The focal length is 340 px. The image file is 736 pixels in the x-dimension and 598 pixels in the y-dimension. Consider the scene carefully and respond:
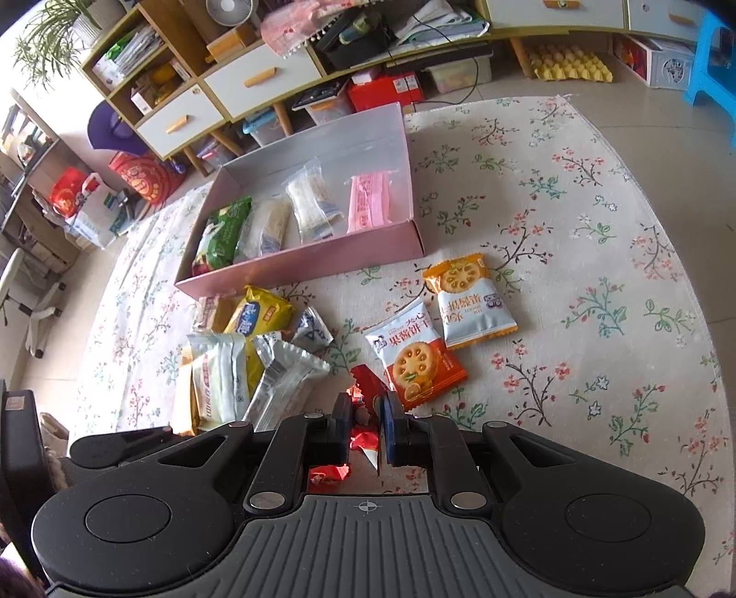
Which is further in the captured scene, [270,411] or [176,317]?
[176,317]

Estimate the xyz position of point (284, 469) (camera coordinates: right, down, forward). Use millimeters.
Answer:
(-18, 32, 66)

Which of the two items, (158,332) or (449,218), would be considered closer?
(449,218)

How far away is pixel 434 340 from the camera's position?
22.4cm

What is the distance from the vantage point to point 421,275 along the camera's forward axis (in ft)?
0.87

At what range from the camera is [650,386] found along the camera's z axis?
0.16 metres

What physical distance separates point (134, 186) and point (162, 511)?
171.6 centimetres

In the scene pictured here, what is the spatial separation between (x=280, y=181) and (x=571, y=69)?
3.443ft

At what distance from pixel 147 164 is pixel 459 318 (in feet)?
5.13

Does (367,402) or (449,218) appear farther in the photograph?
(449,218)

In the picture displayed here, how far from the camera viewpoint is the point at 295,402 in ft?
0.76

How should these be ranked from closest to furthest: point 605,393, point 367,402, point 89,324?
point 367,402
point 605,393
point 89,324

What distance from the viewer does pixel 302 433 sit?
83mm

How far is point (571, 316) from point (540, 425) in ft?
0.25

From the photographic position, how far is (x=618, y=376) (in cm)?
17.3

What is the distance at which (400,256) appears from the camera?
0.891 feet

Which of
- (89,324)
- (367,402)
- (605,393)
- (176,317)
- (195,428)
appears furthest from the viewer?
(89,324)

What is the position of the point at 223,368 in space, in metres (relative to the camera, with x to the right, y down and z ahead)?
(-0.114, 0.040, 0.251)

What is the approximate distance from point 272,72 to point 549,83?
2.852 feet

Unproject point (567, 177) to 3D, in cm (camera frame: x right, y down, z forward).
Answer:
(17.9, -12.7, 25.4)

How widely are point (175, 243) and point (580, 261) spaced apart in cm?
49.1

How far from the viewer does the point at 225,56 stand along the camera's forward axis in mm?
773

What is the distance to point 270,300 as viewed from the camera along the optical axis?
0.928 ft
